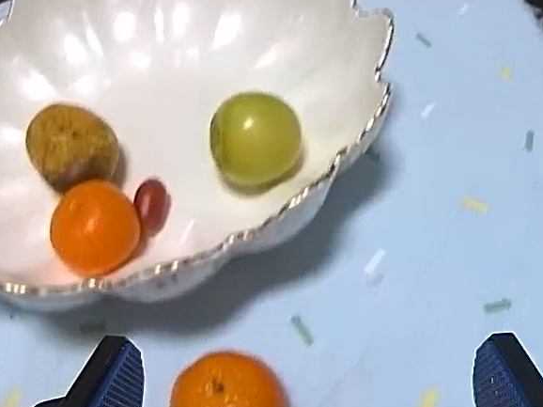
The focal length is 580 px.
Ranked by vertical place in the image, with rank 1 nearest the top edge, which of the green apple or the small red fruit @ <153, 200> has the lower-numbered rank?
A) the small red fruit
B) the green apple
B)
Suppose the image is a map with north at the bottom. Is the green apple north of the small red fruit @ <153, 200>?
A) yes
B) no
B)
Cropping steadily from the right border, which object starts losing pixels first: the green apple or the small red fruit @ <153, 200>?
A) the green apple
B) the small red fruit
A)
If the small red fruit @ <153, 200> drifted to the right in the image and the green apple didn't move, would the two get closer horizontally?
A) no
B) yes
B)
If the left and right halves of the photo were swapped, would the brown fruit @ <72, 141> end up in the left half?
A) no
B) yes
A)
